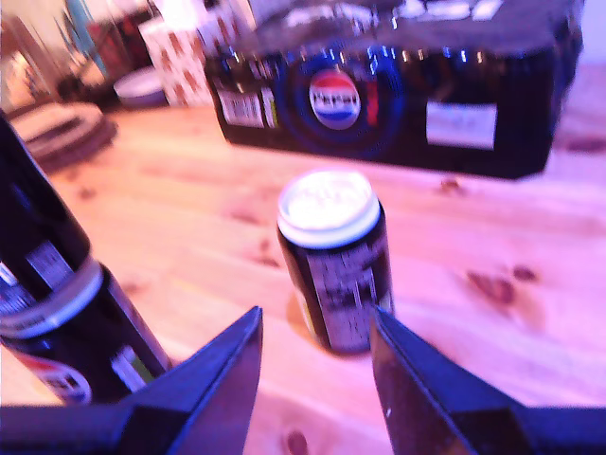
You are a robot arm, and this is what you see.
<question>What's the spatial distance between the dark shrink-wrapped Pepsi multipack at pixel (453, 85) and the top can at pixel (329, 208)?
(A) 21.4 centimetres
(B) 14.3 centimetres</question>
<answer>A</answer>
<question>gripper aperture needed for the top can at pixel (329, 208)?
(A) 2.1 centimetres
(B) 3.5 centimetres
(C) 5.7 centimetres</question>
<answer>C</answer>
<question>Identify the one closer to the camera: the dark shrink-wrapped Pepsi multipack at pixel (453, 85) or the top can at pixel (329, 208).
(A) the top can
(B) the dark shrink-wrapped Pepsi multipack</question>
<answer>A</answer>
